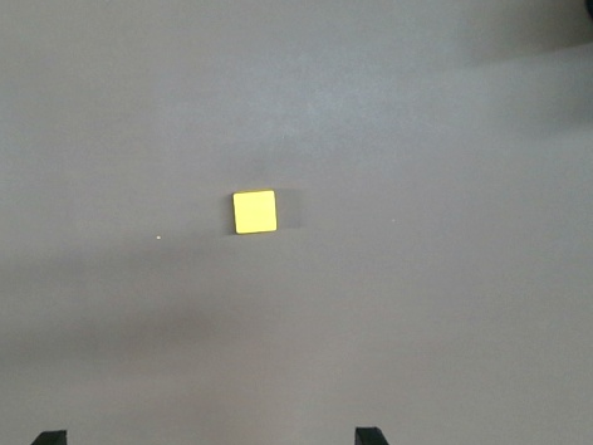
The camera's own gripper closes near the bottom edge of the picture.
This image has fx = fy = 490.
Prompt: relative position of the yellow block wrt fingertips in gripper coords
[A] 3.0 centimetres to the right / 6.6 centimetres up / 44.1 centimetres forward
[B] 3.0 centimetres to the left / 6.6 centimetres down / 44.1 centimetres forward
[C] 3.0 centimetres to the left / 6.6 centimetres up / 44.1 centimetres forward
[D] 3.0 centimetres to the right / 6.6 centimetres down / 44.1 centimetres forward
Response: [A]

